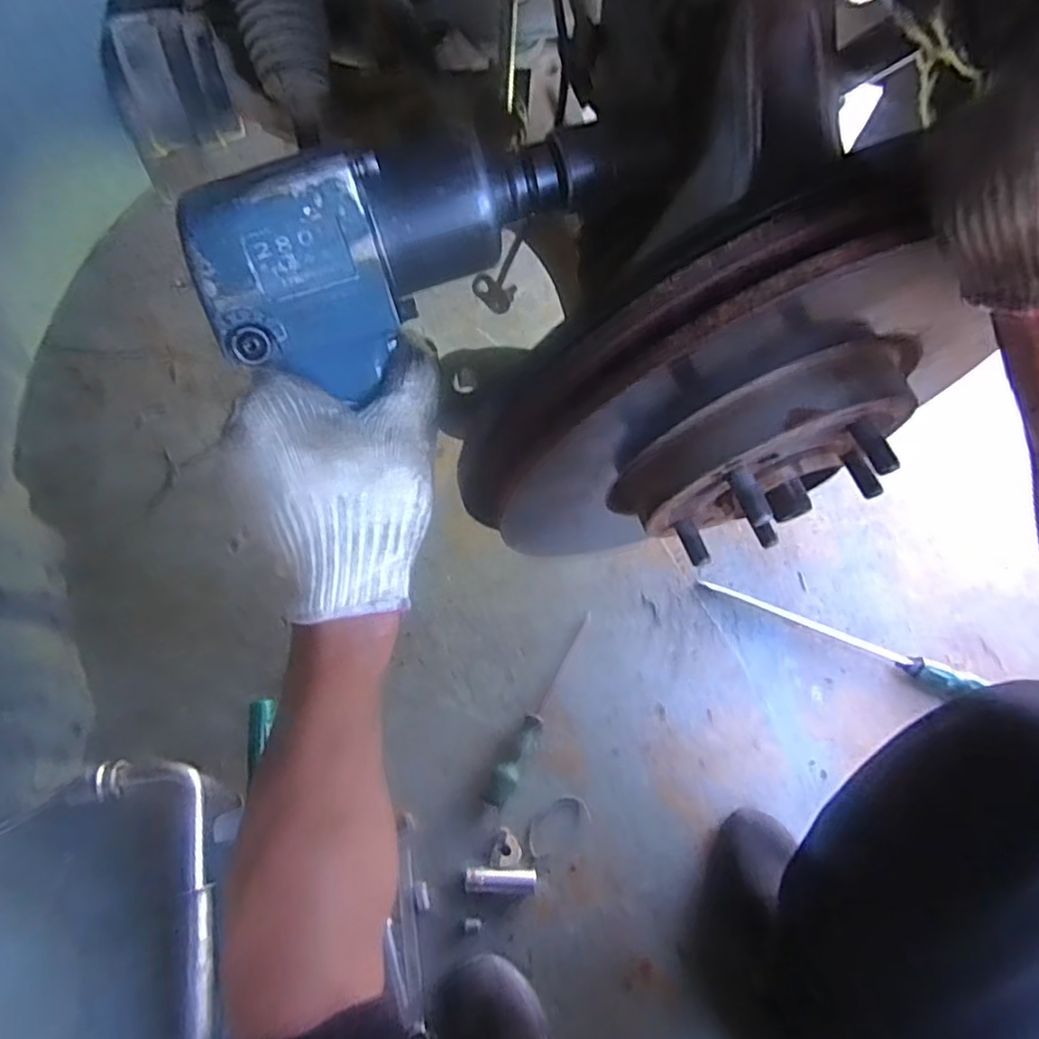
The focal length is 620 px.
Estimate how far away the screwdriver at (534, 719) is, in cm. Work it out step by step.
Edges: (588, 614), (488, 808)
Physical size across the view ≈ 26.2 cm
Size in pixels = √((588 - 488)² + (808 - 614)²) = 218 px
Depth = focal length · physical size / size in pixels = 620 · 26.2 / 218 = 74.5 cm
